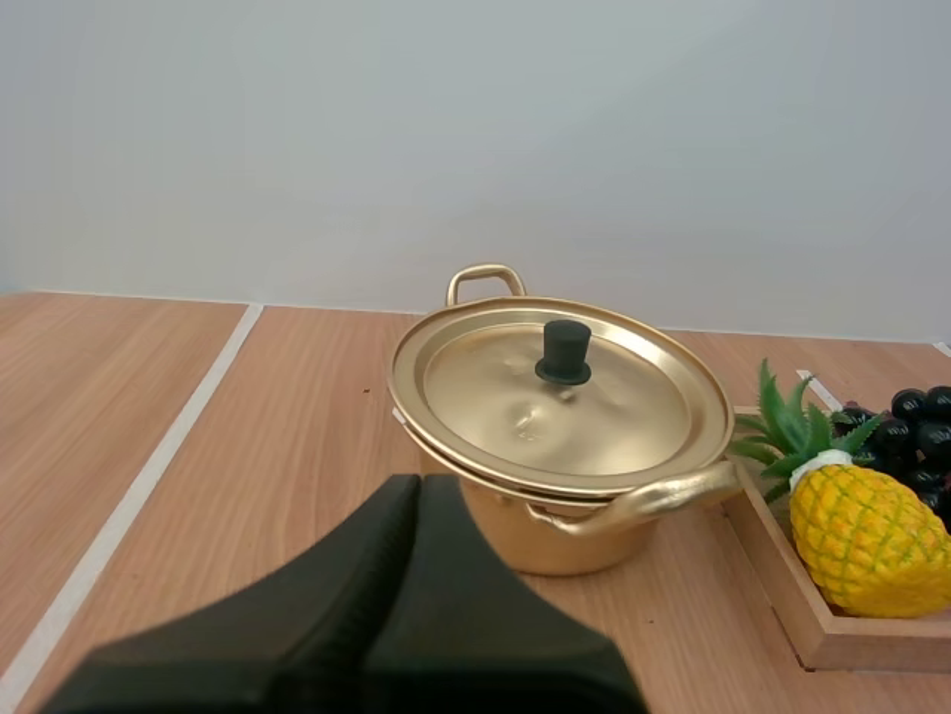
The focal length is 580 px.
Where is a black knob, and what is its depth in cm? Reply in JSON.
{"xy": [563, 351], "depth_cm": 27.6}
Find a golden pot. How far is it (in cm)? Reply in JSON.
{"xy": [565, 446], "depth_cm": 24.7}
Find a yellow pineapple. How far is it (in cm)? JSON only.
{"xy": [862, 521], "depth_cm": 23.9}
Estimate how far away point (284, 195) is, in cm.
43.9
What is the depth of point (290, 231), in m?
0.455
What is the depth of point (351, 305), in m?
0.491
